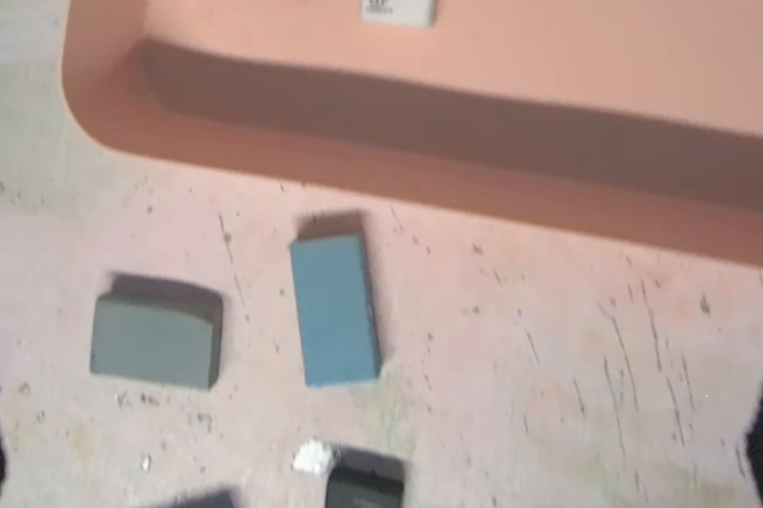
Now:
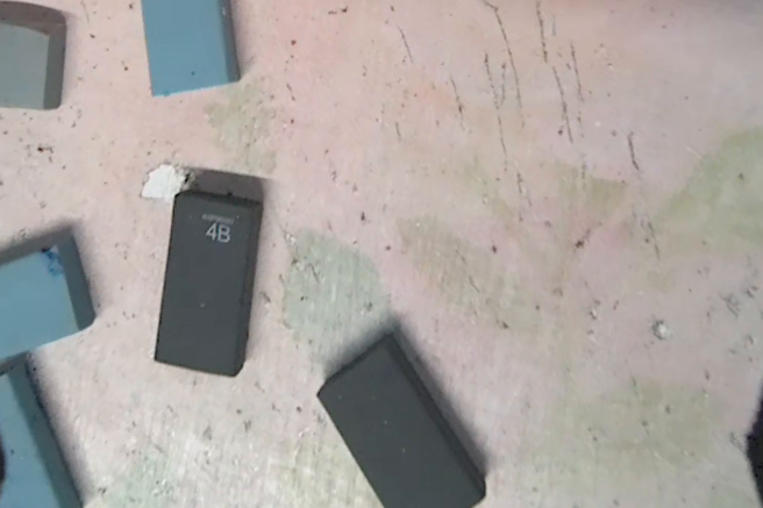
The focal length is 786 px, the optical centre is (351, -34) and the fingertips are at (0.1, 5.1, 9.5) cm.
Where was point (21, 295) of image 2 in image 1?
out of view
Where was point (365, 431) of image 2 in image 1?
out of view
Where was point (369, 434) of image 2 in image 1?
out of view
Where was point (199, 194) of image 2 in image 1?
[348, 476]
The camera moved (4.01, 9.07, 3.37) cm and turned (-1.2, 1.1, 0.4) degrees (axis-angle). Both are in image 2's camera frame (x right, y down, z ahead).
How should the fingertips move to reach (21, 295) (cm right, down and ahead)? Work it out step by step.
In image 1: out of view, so can't triangulate
Depth ≈ 23.3 cm
Right of the camera ≈ -9.8 cm
Down from the camera ≈ 9.1 cm
From the fingertips = (right, down, depth) − fingertips = (-9.8, 9.1, 23.3) − (0.1, 5.1, 9.5) = (-9.9, 4.0, 13.8) cm
If I closed now, would that point be between the fingertips? no
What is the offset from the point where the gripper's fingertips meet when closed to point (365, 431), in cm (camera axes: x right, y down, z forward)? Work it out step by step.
In image 1: out of view, so can't triangulate
Depth ≈ 21.4 cm
Right of the camera ≈ 0.4 cm
Down from the camera ≈ 11.8 cm
From the fingertips = (right, down, depth) − fingertips = (0.4, 11.8, 21.4) − (0.1, 5.1, 9.5) = (0.3, 6.7, 11.9) cm
If I closed now, would that point be between the fingertips? no
